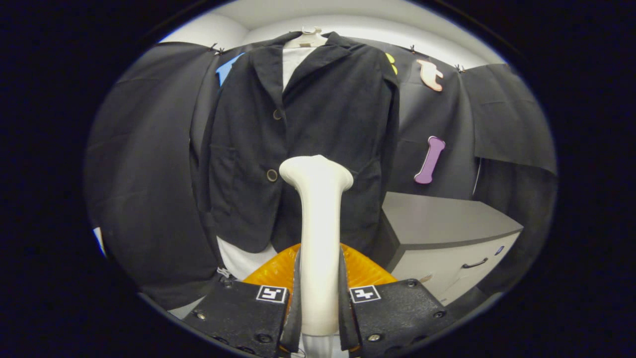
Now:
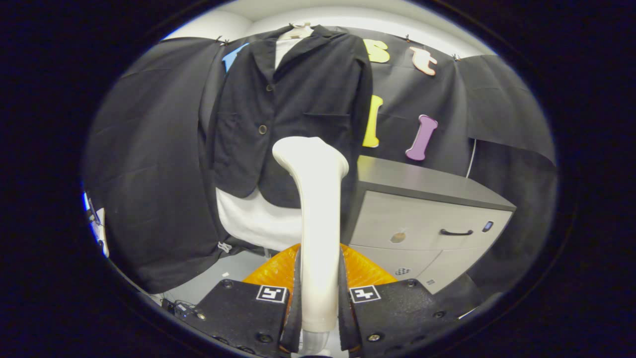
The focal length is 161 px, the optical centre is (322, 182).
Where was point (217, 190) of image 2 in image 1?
[219, 238]
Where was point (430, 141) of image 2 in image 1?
[437, 163]
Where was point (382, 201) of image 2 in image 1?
[421, 258]
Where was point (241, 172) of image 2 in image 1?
[248, 225]
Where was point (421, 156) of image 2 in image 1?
[428, 179]
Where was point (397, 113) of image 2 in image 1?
[406, 136]
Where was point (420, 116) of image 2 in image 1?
[429, 138]
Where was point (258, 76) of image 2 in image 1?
[260, 94]
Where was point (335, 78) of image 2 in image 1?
[362, 104]
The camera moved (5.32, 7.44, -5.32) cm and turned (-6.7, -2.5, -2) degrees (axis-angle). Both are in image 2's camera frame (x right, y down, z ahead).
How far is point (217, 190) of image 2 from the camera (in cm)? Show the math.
Same point in image 1: (219, 238)
Lens distortion: too large to triangulate
Estimated depth: about 33.9 cm
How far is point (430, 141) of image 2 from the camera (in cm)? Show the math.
Same point in image 1: (437, 163)
Lens distortion: too large to triangulate
Estimated depth: about 60.2 cm
